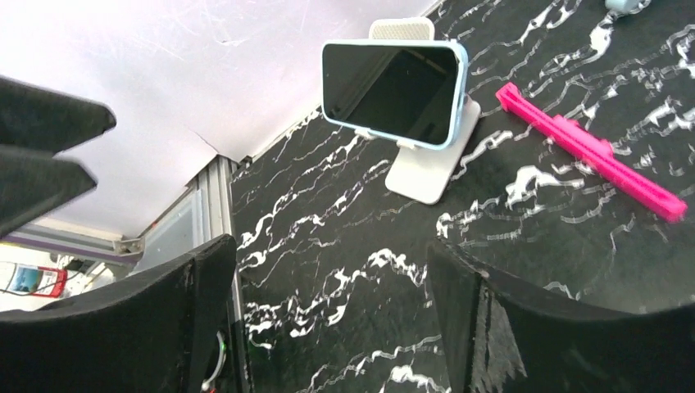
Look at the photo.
**Order the spot at pixel (x=136, y=47) and the spot at pixel (x=669, y=212) by distance to the camera: which is closest?**
The spot at pixel (x=669, y=212).

**Order the spot at pixel (x=632, y=133) and the spot at pixel (x=547, y=328) by distance to the camera: which is closest?**
The spot at pixel (x=547, y=328).

**Order the spot at pixel (x=293, y=250) and the spot at pixel (x=20, y=366) by distance to the camera: which is closest?**
The spot at pixel (x=20, y=366).

**How far is the spot at pixel (x=442, y=361) located from the spot at pixel (x=632, y=133) in m?**
0.229 metres.

**What's the depth to the spot at pixel (x=442, y=361) in m?**
0.289 metres.

